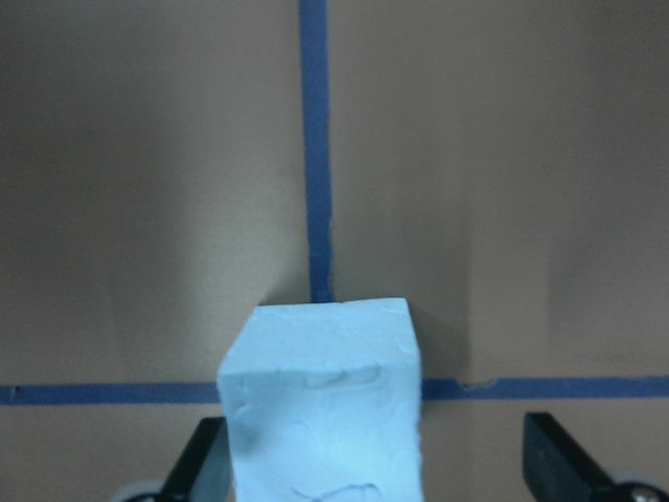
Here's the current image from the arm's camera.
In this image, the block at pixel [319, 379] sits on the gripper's left.
